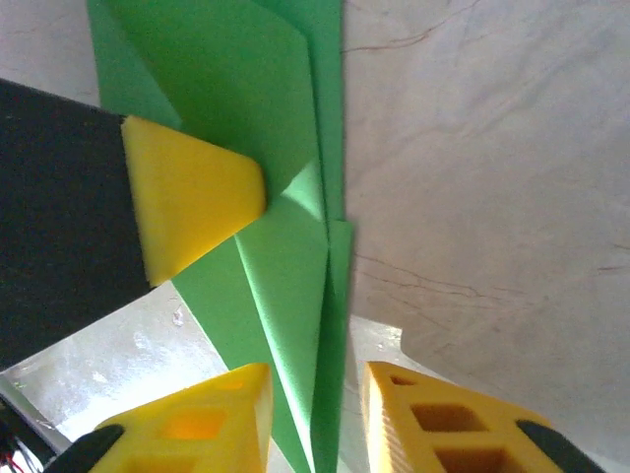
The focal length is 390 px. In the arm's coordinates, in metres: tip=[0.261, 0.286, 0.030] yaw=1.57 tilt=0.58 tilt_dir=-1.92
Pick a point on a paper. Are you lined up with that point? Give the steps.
Paper: at (218, 71)
Spot straight below the gripper: (351, 347)
Gap right in the image: about -0.040 m
Gap up in the image: about 0.075 m
Image right, in the arm's axes = (cos(yaw), sin(yaw)) = (cos(1.57), sin(1.57)) = (0.001, 1.000)
Image up, in the arm's axes = (-sin(yaw), cos(yaw)) = (-1.000, 0.001)
Move = gap right * image right + gap up * image up = -0.040 * (0.001, 1.000) + 0.075 * (-1.000, 0.001) = (-0.075, -0.040) m
Target = tip + move = (0.261, 0.286) + (-0.075, -0.040) = (0.186, 0.246) m
Distance to move = sqrt((-0.075)^2 + (-0.040)^2) = 0.085 m
Lined up (within 0.02 m)? 0.085 >= 0.02, so no
